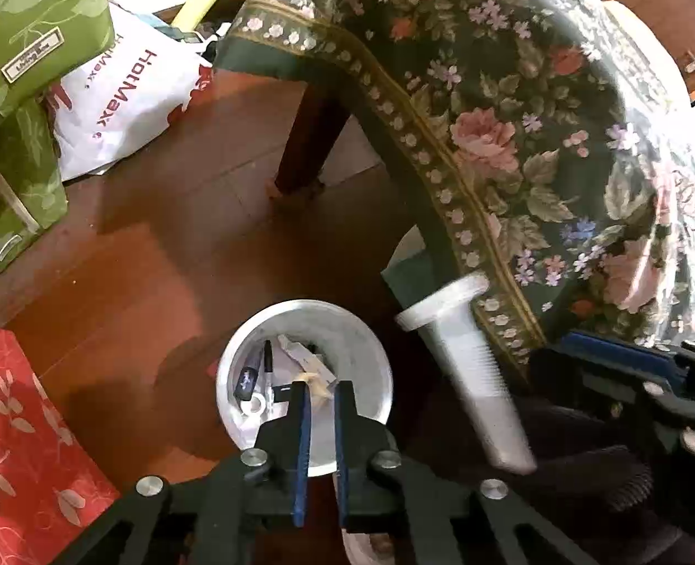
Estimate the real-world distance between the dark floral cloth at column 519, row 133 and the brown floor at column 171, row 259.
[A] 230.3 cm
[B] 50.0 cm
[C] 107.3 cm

[B] 50.0 cm

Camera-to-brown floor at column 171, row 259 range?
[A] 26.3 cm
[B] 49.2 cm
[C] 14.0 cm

[B] 49.2 cm

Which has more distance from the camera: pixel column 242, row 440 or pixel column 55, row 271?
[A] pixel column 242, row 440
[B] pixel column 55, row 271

[B] pixel column 55, row 271

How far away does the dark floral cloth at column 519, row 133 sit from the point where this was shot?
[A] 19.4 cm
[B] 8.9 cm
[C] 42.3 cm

[A] 19.4 cm

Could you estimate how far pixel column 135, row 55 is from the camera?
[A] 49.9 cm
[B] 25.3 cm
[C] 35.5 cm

[C] 35.5 cm

